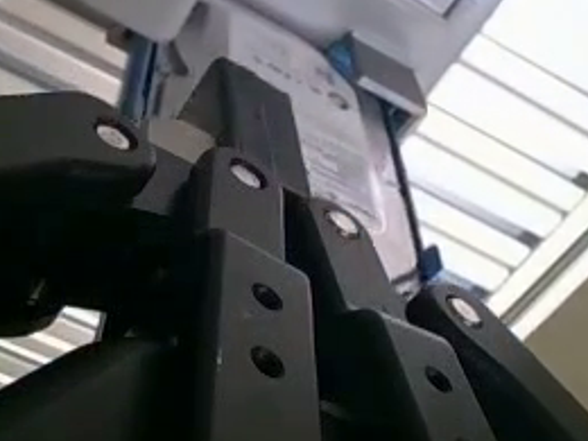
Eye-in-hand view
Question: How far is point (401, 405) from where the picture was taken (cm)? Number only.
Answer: 8.9

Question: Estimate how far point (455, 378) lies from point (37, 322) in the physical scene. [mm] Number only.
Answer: 49

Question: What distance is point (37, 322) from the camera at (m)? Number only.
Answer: 0.108

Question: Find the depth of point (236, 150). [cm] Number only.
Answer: 12.7

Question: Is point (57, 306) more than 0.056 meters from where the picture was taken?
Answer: Yes

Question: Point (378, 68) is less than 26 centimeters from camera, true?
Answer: No

